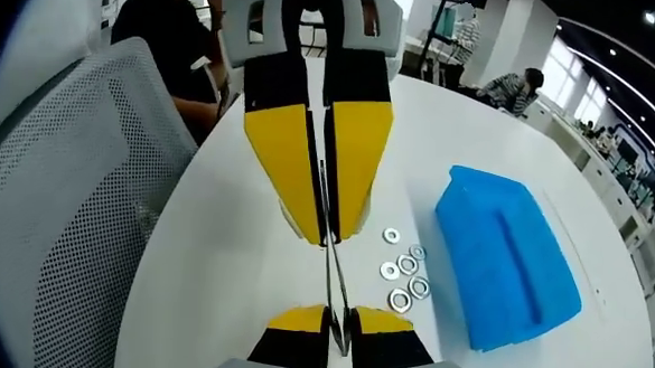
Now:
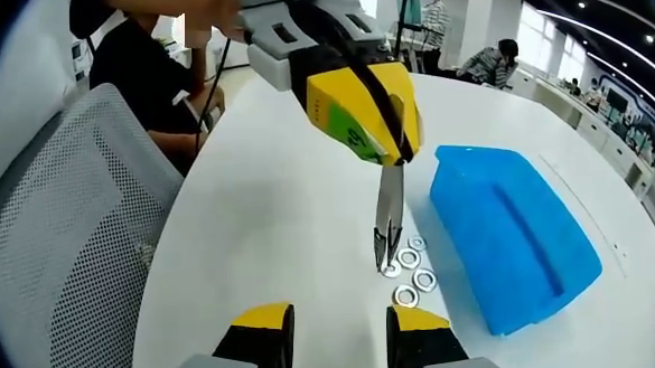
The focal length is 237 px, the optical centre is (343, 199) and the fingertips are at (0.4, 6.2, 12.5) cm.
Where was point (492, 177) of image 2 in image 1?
[496, 203]
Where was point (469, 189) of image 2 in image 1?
[474, 211]
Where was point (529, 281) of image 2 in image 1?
[513, 305]
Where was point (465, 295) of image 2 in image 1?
[454, 308]
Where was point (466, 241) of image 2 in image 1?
[463, 258]
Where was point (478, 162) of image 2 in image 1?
[486, 187]
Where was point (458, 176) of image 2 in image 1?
[466, 196]
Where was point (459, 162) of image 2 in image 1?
[469, 184]
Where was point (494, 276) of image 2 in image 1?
[484, 295]
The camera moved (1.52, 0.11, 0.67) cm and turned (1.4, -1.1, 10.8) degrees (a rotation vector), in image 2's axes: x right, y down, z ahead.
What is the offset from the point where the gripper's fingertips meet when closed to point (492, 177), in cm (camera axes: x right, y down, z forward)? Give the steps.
Same point in image 1: (496, 203)
Lens distortion: too large to triangulate
Depth by eye: about 23.3 cm
Right of the camera: about 17.1 cm
Down from the camera: about -2.6 cm
From the fingertips = (right, down, depth) - fingertips = (17.1, -2.6, 23.3) - (0.4, 6.2, 12.5) = (16.7, -8.8, 10.8) cm
Would the fingertips close on that exact spot? no
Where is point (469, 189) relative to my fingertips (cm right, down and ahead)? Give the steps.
Same point in image 1: (474, 211)
Lens distortion: too large to triangulate
Depth by eye: about 16.1 cm
Right of the camera: about 9.6 cm
Down from the camera: about -0.8 cm
From the fingertips = (right, down, depth) - fingertips = (9.6, -0.8, 16.1) - (0.4, 6.2, 12.5) = (9.2, -7.0, 3.6) cm
Would the fingertips close on that exact spot? no
